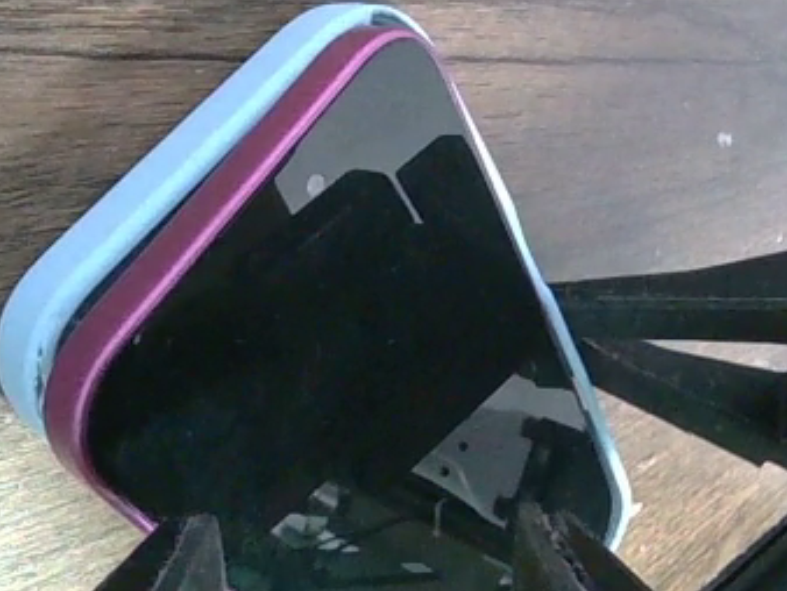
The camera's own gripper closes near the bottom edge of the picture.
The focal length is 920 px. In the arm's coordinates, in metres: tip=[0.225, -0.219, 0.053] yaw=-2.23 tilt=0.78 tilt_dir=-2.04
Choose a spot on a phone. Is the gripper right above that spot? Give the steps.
Phone: at (331, 366)
Going straight down, the gripper lands at: (228, 477)
Offset right in the picture ≈ 0.017 m
Offset up in the picture ≈ 0.008 m
Picture right, in the arm's axes = (cos(yaw), sin(yaw)) = (cos(-2.23), sin(-2.23)) = (-0.612, -0.790)
Picture up, in the arm's axes = (-sin(yaw), cos(yaw)) = (0.790, -0.612)
Move = offset right × picture right + offset up × picture up = 0.017 × (-0.612, -0.790) + 0.008 × (0.790, -0.612) = (-0.004, -0.018) m
Target = tip + move = (0.225, -0.219) + (-0.004, -0.018) = (0.221, -0.237) m
Length of the move = √((-0.004)² + (-0.018)²) = 0.018 m
Lined up (within 0.02 m)? 0.018 < 0.02, so yes
